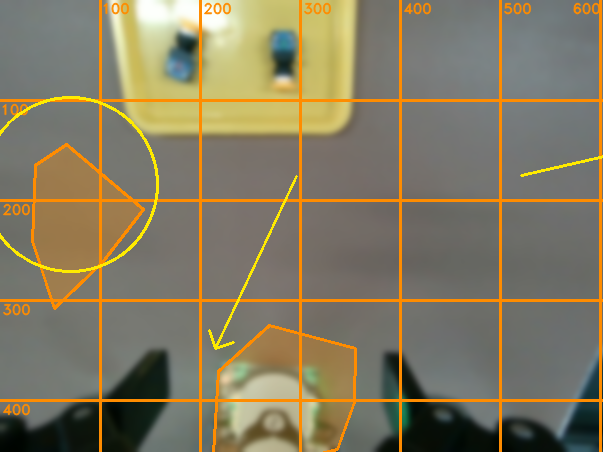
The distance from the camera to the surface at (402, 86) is 22 in.
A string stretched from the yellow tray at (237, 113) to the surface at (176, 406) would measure 24 in.
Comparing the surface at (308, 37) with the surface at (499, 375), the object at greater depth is the surface at (499, 375).
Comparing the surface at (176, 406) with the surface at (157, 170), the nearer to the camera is the surface at (157, 170).
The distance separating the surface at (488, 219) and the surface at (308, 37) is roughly 17 in.
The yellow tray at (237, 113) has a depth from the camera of 22 in.
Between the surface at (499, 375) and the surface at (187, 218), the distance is 28 in.
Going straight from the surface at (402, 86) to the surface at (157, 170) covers 16 in.
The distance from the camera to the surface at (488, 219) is 25 in.
